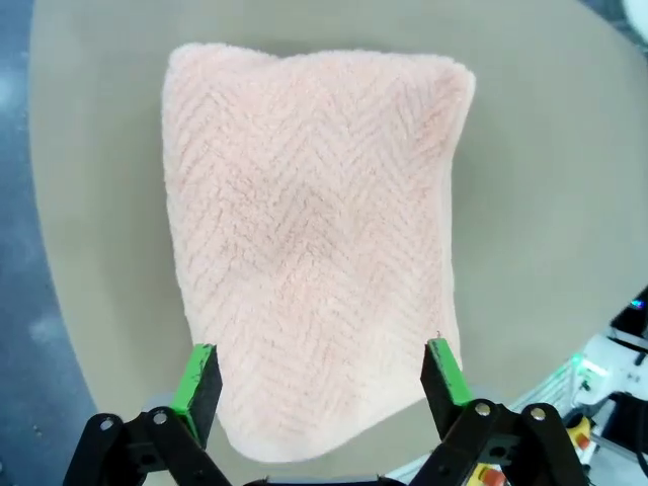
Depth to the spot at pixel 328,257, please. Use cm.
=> Depth: 21.8 cm.
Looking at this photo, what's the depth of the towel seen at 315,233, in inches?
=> 8.3 in.
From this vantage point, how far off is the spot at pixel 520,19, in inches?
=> It's about 13.4 in away.
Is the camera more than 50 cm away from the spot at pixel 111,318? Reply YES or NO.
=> NO
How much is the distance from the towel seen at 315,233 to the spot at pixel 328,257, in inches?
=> Close to 0.7 in.
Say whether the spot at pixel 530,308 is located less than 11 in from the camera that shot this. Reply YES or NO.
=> NO
